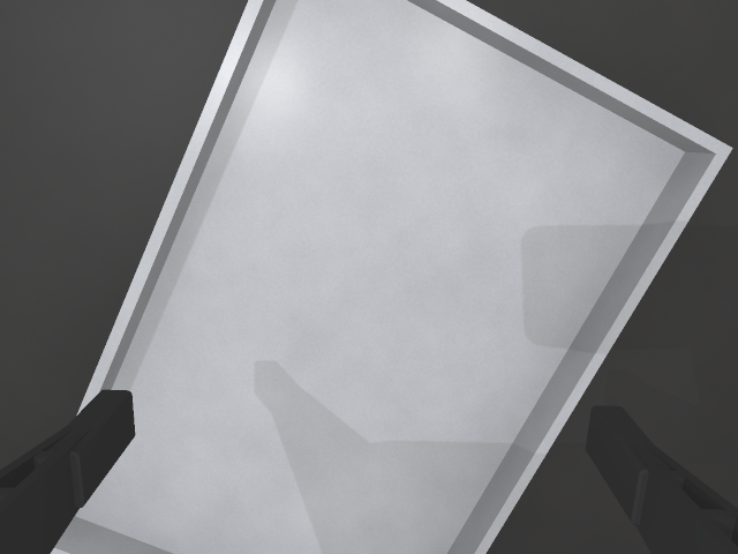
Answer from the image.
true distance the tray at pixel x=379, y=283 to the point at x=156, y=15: 11.8cm
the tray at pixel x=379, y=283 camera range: 22.0cm
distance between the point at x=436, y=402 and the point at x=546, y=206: 8.5cm
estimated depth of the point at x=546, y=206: 21.5cm
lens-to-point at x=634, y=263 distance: 21.1cm
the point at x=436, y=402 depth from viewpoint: 23.2cm
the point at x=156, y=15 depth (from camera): 19.8cm
